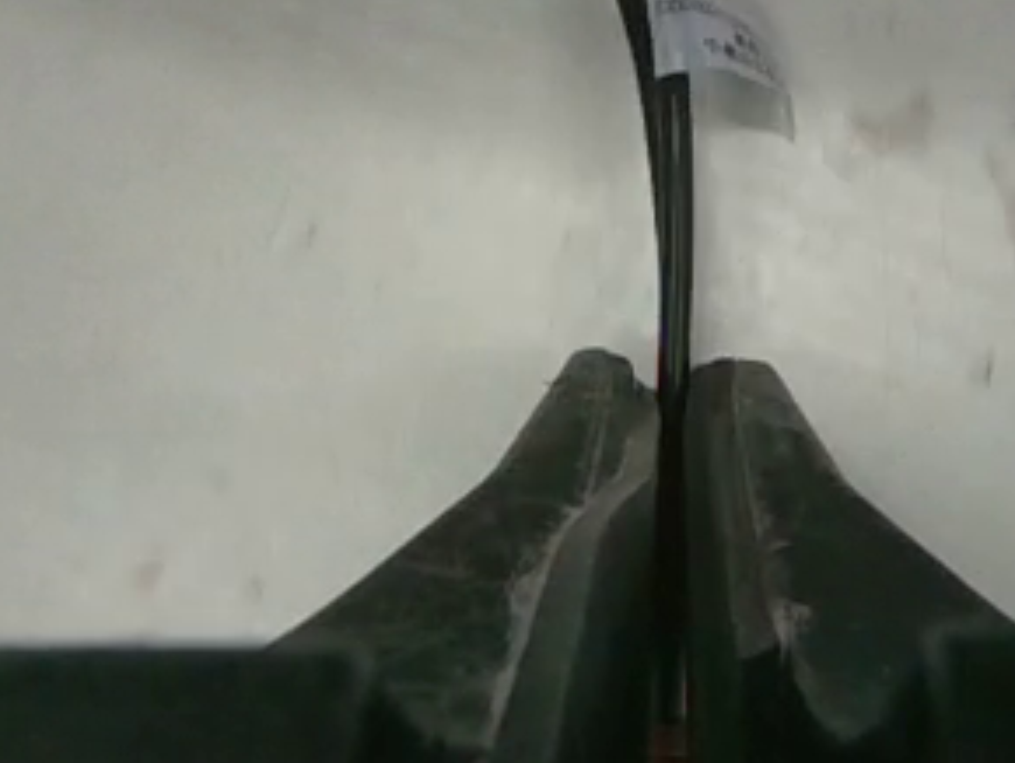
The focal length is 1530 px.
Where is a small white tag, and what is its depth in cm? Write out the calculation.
Location: (722, 43)
Endpoints: (656, 63), (778, 50)
Size in the image = √((778 - 656)² + (63 - 50)²) = 123 px
Physical size ≈ 1.3 cm
Distance = focal length · physical size / size in the image = 1530 · 1.3 / 123 = 16.2 cm
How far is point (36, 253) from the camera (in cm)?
15.9
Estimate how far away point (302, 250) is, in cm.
15.7
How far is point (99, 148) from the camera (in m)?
0.160
